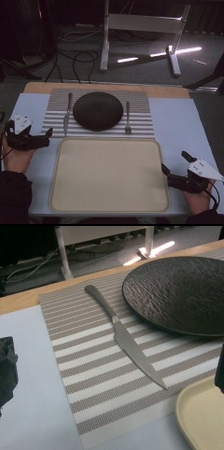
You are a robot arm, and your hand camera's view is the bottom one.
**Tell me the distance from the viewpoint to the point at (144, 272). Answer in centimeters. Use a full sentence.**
The camera sees the point at (144, 272) at a depth of 35.7 cm.

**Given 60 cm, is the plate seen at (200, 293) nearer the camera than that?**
yep

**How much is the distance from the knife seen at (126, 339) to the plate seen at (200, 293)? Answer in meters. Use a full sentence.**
The knife seen at (126, 339) and the plate seen at (200, 293) sit about 0.147 m from each other.

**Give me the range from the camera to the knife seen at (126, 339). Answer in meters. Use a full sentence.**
The knife seen at (126, 339) lies at roughly 0.269 m from the camera.

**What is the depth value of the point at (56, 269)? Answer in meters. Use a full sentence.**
The range from the camera to the point at (56, 269) is 1.835 m.

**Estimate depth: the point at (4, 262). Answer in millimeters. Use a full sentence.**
The distance between the lens and the point at (4, 262) is 1785 mm.

